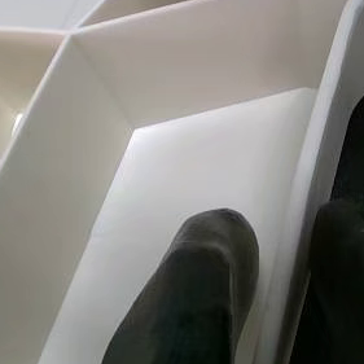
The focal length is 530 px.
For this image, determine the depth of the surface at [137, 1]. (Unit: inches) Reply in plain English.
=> The surface at [137, 1] is at a depth of 5.8 in.
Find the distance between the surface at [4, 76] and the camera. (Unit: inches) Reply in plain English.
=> From the viewpoint of this photo, the surface at [4, 76] is 6.4 in away.
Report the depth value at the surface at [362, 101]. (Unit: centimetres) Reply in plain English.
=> The surface at [362, 101] sits 12.2 cm from the camera.
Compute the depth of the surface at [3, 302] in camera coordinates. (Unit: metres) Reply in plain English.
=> The estimated depth of the surface at [3, 302] from the camera is 0.123 m.
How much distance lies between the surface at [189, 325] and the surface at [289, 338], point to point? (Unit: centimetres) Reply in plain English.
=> The estimated distance from the surface at [289, 338] to the surface at [189, 325] is 2.8 cm.
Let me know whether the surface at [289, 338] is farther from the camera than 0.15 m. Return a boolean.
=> false
